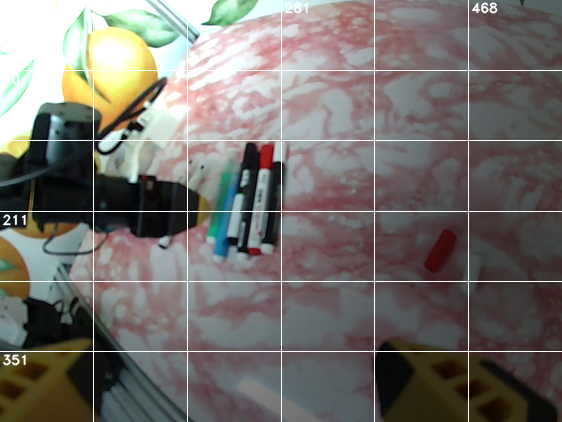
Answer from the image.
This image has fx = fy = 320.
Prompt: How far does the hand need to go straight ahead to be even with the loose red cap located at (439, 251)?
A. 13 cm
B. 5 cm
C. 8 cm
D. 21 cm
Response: A

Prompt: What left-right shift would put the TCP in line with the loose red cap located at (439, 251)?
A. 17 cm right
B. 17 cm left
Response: A

